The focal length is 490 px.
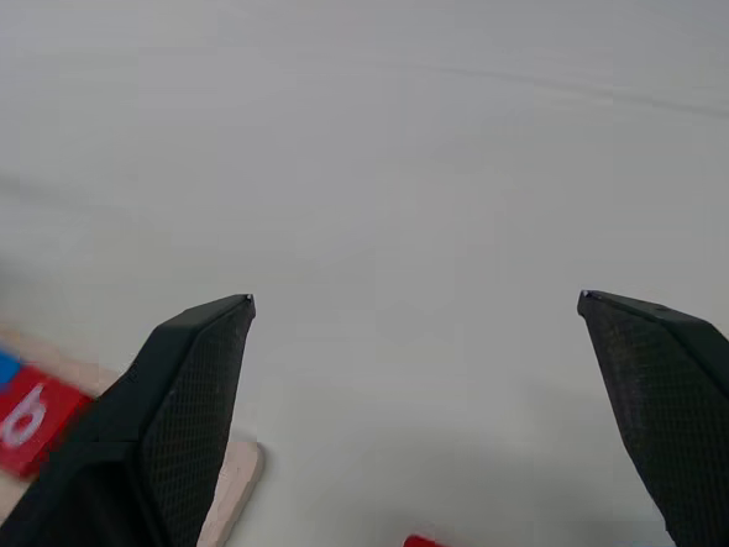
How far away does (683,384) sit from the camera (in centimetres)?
7.0

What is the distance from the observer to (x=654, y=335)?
77mm

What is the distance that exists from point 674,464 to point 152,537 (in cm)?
7.4

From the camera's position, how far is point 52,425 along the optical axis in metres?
0.164

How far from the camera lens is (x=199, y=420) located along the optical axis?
0.073 m

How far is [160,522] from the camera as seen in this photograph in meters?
0.062

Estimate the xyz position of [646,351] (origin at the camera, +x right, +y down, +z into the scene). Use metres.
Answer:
(0.046, 0.013, 0.079)

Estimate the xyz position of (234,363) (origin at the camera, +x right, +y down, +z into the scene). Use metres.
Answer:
(-0.024, 0.017, 0.091)

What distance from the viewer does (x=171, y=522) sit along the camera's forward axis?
64mm

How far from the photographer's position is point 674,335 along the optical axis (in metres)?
0.073

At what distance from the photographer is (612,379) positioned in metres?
0.090

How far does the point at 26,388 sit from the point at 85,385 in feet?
0.064

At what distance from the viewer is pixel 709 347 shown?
0.070 m

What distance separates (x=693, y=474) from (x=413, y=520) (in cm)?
9.1

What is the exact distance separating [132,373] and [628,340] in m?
0.080

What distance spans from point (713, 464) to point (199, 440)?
0.236 feet

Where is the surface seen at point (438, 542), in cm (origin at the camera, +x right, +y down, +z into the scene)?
(2.1, 7.5, 13.6)
